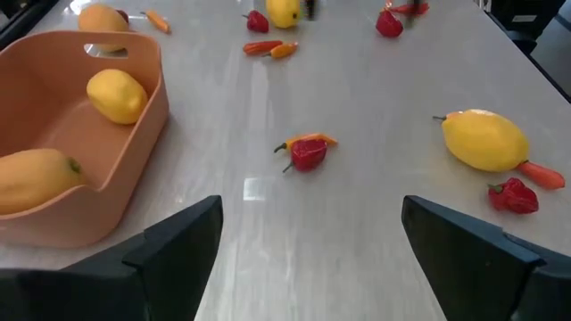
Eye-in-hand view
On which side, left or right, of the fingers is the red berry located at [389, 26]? That's right.
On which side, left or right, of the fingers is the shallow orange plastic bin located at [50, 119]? That's left.
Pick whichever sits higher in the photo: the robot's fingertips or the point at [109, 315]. The robot's fingertips are higher in the photo.
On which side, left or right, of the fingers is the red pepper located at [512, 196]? That's right.
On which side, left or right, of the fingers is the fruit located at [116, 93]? That's left.
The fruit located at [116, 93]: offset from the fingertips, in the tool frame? It's 17.8 cm left, 2.4 cm up and 18.9 cm forward in the gripper's frame.
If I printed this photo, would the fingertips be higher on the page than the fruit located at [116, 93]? No.
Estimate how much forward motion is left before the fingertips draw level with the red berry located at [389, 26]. Approximately 35.5 cm.
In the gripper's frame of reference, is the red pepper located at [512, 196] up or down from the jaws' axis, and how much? Move the gripper 4.9 cm down.
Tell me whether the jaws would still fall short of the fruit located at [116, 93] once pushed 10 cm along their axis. Yes.
